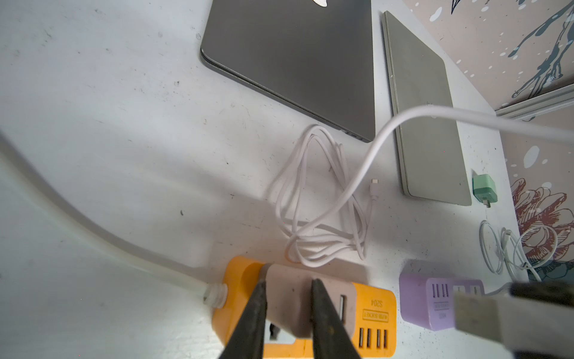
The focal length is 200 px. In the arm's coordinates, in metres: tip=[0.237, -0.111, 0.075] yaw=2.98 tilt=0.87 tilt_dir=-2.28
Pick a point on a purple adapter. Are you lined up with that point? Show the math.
Purple adapter: pixel (427, 293)
Spot straight below the gripper: (286, 289)
Gap right in the picture ≈ 0.201 m
Gap up in the picture ≈ -0.036 m
Picture right, in the arm's axes = (cos(yaw), sin(yaw)) = (cos(2.98), sin(2.98)) = (-0.987, 0.161)
Picture up, in the arm's axes = (-sin(yaw), cos(yaw)) = (-0.161, -0.987)
Move = gap right · picture right + gap up · picture up = 0.201 · (-0.987, 0.161) + (-0.036) · (-0.161, -0.987) = (-0.193, 0.068) m
Goal = tip + move = (0.237, -0.111) + (-0.193, 0.068) = (0.044, -0.043) m
Length of the move = √((-0.193)² + 0.068²) = 0.205 m
Lined up (within 0.02 m)? 0.205 ≥ 0.02, so no
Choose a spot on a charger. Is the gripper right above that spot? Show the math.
Charger: pixel (365, 304)
Spot straight below the gripper: (286, 289)
Gap right in the picture ≈ 0.098 m
Gap up in the picture ≈ -0.030 m
Picture right, in the arm's axes = (cos(yaw), sin(yaw)) = (cos(2.98), sin(2.98)) = (-0.987, 0.161)
Picture up, in the arm's axes = (-sin(yaw), cos(yaw)) = (-0.161, -0.987)
Move = gap right · picture right + gap up · picture up = 0.098 · (-0.987, 0.161) + (-0.030) · (-0.161, -0.987) = (-0.092, 0.045) m
Goal = tip + move = (0.237, -0.111) + (-0.092, 0.045) = (0.145, -0.066) m
Length of the move = √((-0.092)² + 0.045²) = 0.102 m
Lined up (within 0.02 m)? 0.102 ≥ 0.02, so no
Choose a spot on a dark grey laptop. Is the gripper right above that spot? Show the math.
Dark grey laptop: pixel (294, 48)
Spot straight below the gripper: (286, 289)
Gap right in the picture ≈ 0.042 m
Gap up in the picture ≈ 0.196 m
Picture right, in the arm's axes = (cos(yaw), sin(yaw)) = (cos(2.98), sin(2.98)) = (-0.987, 0.161)
Picture up, in the arm's axes = (-sin(yaw), cos(yaw)) = (-0.161, -0.987)
Move = gap right · picture right + gap up · picture up = 0.042 · (-0.987, 0.161) + 0.196 · (-0.161, -0.987) = (-0.073, -0.187) m
Goal = tip + move = (0.237, -0.111) + (-0.073, -0.187) = (0.164, -0.298) m
Length of the move = √((-0.073)² + (-0.187)²) = 0.201 m
Lined up (within 0.02 m)? 0.201 ≥ 0.02, so no
